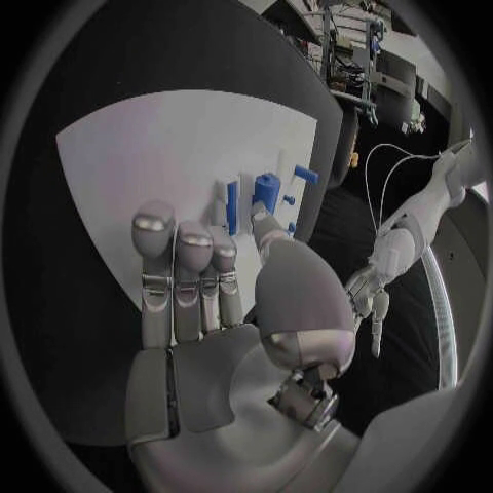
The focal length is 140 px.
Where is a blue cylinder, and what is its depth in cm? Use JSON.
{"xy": [267, 185], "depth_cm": 13.9}
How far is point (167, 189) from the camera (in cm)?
9.7
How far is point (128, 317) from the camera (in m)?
0.11
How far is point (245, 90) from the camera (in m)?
0.10
